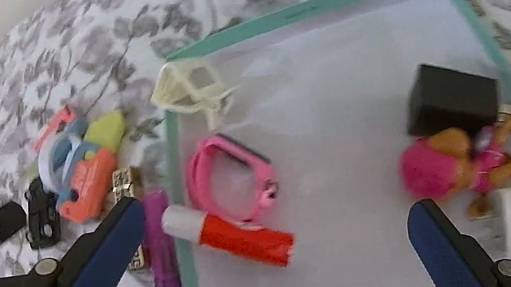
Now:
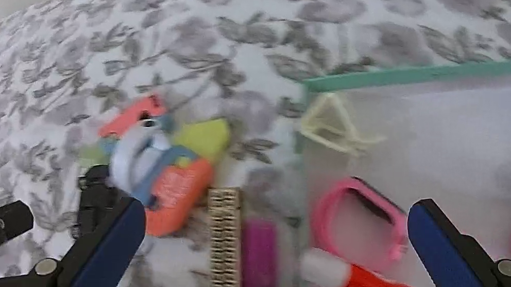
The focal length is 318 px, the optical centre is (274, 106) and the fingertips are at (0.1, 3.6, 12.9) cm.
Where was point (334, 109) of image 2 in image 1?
[173, 77]
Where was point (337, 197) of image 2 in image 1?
[203, 156]
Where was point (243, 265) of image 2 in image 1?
[146, 233]
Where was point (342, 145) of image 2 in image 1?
[195, 107]
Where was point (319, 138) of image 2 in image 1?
[172, 106]
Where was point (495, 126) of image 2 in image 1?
[371, 50]
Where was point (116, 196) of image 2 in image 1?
[53, 198]
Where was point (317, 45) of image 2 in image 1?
[190, 20]
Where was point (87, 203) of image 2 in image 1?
[33, 211]
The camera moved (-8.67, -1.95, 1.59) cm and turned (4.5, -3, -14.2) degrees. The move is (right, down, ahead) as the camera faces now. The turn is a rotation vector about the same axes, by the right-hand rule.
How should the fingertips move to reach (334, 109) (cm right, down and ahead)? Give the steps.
Same point in image 1: (173, 77)
Lens distortion: small
With the camera's turn undone = (173, 77) rotated by (-4.5, 3, 14.2) degrees = (198, 81)
Parallax in x = 198 - 334 = -136 px
Pixels from centre = 198 - 274 = -76 px
Depth = (focal length * move right - pixels from centre * move ahead) / parallax = (318 * (-8.67) - (-76) * 1.59) / (-136) = (-2757.06 - (-120.84)) / (-136) = -2636.22 / (-136) = 19.4 cm
Right of the camera = (x - centre x) * depth / focal length = (334 - 274) * 19.4 / 318 = 3.7 cm
Down from the camera = (y - centre y) * depth / focal length = (109 - 106) * 19.4 / 318 = 0.2 cm
From the fingertips = (right, down, depth) - fingertips = (3.7, 0.2, 19.4) - (0.1, 3.6, 12.9) = (3.6, -3.4, 6.5) cm
Would closing now pinch that exact spot? no
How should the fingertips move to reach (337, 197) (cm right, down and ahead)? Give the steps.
Same point in image 1: (203, 156)
Lens distortion: small
With the camera's turn undone = (203, 156) rotated by (-4.5, 3, 14.2) degrees = (206, 164)
Parallax in x = 206 - 337 = -131 px
Pixels from centre = 206 - 274 = -68 px
Depth = (focal length * move right - pixels from centre * move ahead) / parallax = (318 * (-8.67) - (-68) * 1.59) / (-131) = (-2757.06 - (-108.12)) / (-131) = -2648.94 / (-131) = 20.2 cm
Right of the camera ≈ 4.2 cm
Down from the camera ≈ 6.0 cm
From the fingertips = (right, down, depth) - fingertips = (4.2, 6.0, 20.2) - (0.1, 3.6, 12.9) = (4.1, 2.4, 7.3) cm
Would closing now pinch that exact spot? no
